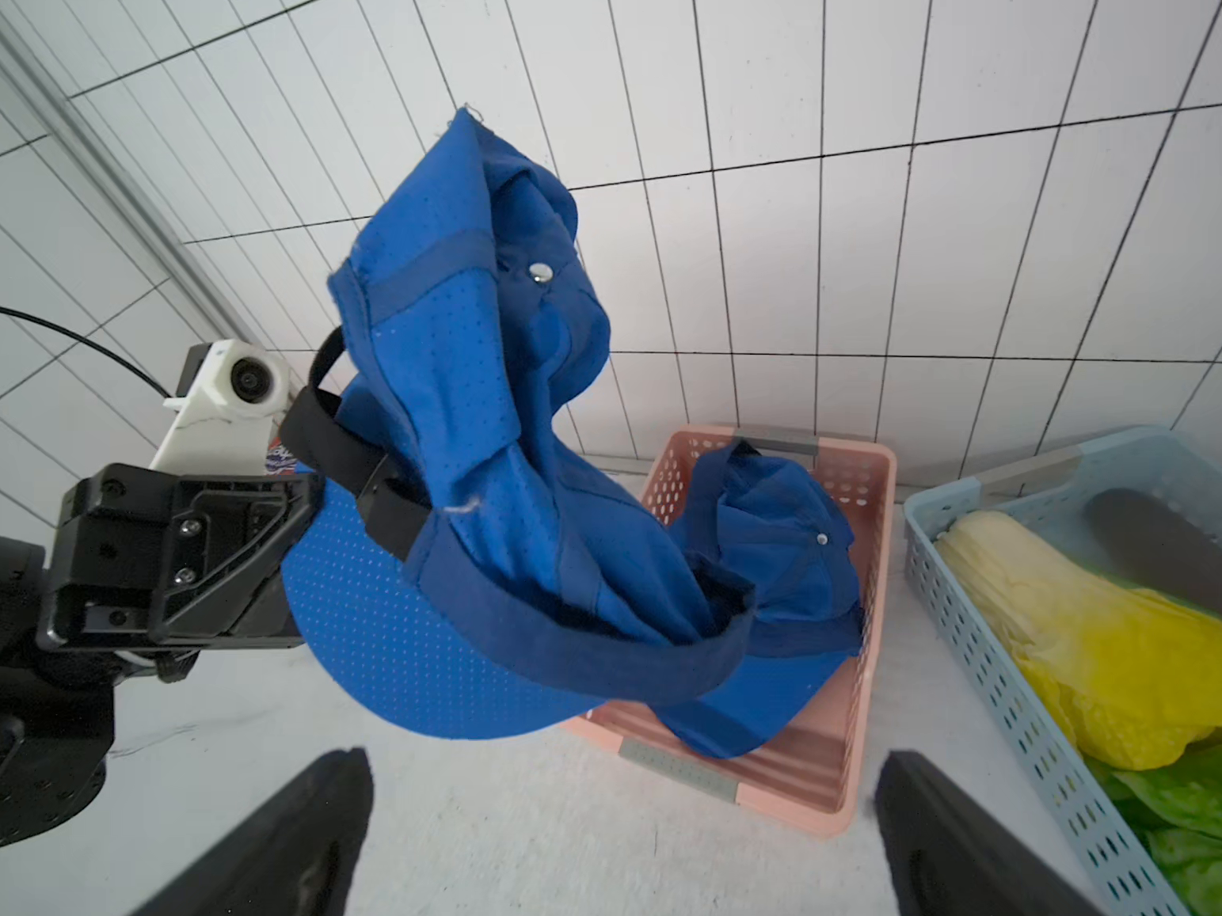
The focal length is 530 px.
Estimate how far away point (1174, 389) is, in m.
0.385
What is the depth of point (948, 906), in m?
0.077
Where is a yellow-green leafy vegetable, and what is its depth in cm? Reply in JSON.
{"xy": [1116, 658], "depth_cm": 31.1}
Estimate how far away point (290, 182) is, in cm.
57.2
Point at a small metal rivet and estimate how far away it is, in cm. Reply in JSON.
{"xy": [540, 271], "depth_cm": 16.5}
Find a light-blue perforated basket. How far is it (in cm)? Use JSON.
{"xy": [944, 576], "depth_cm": 39.0}
